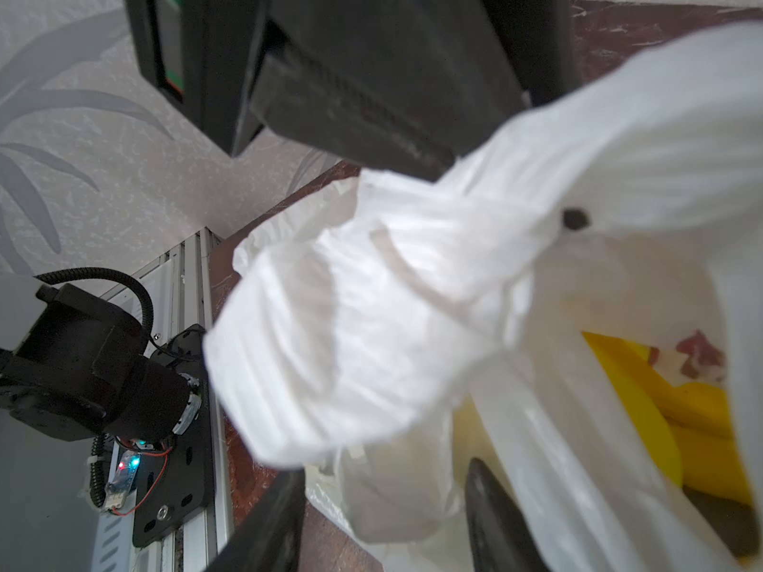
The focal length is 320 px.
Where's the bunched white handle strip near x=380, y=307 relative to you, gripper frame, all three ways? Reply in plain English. It needs 0.0 in left, 2.6 in up and 0.9 in back.
